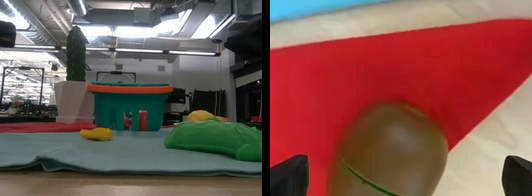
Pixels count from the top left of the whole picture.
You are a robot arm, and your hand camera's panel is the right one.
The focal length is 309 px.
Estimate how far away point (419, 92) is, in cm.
15.4
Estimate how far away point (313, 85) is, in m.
0.160
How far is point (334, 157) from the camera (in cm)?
14.0
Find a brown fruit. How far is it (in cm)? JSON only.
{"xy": [387, 169], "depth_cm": 12.3}
